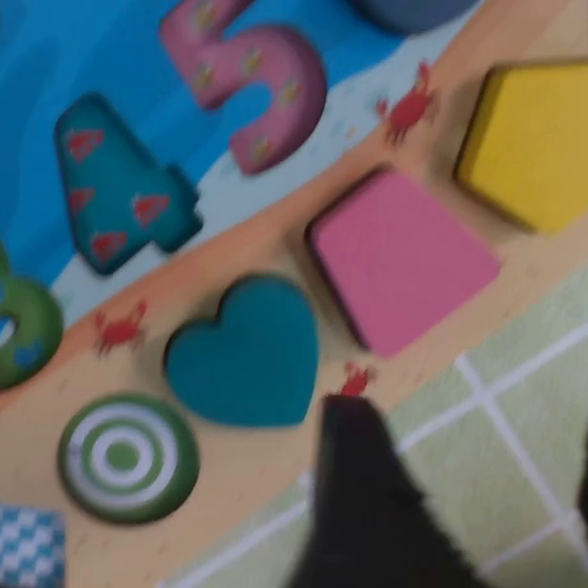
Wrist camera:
Q1. Could a parallel gripper set to 2 centimetres close around the teal heart? (yes/no)
A1. No

Q2. Compute the norm of the vector from the teal heart located at column 247, row 352 to the yellow pentagon located at column 537, row 139. Answer in centimeters. Leave out the unit.
A2. 7.8

